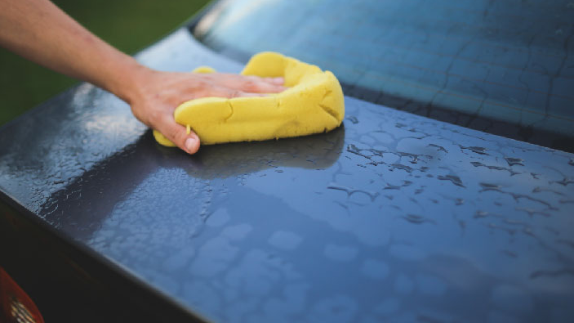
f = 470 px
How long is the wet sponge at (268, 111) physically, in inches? 8.3 in
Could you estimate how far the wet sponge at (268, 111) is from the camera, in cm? 50.9 cm
